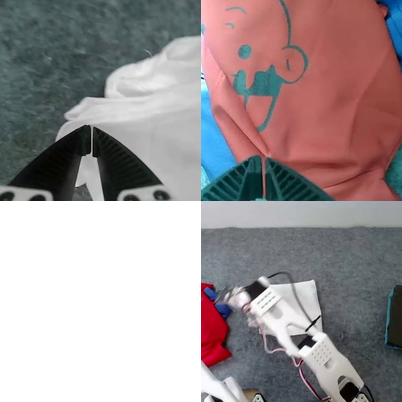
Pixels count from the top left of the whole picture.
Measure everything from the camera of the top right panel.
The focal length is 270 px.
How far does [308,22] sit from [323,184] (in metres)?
0.116

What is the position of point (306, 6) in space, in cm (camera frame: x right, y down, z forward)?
(0.3, -6.7, 20.3)

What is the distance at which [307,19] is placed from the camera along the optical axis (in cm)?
20.3

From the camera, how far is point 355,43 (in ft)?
0.667

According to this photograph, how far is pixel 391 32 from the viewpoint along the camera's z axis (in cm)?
20.5

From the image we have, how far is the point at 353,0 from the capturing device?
0.665 ft

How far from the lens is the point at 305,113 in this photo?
198 mm

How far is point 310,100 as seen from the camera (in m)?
0.201

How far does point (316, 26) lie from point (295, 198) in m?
0.136

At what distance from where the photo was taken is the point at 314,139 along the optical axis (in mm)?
195

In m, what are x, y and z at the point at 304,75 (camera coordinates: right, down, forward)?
(0.002, -0.018, 0.203)

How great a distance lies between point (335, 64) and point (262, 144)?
78 millimetres

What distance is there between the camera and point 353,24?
0.203m

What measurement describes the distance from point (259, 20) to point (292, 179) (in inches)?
5.08
